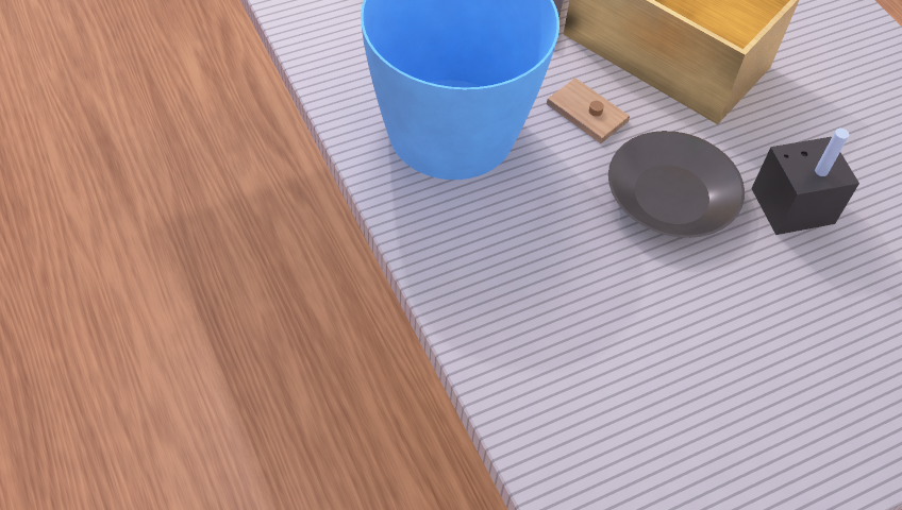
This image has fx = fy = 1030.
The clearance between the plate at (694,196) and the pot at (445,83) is 9.8 centimeters.
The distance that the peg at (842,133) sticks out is 5.6 centimeters.
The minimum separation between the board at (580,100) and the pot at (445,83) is 4.3 centimeters.
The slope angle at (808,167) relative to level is 0°.
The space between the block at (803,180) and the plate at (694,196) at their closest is 1.8 centimeters.
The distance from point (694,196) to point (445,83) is 29.8 centimeters.
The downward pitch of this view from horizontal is 55°.
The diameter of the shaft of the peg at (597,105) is 1.5 centimeters.
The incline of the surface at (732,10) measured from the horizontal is 90°.
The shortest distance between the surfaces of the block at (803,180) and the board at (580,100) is 15.1 centimeters.
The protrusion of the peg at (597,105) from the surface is 0.9 centimeters.
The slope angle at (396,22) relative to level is 81°.
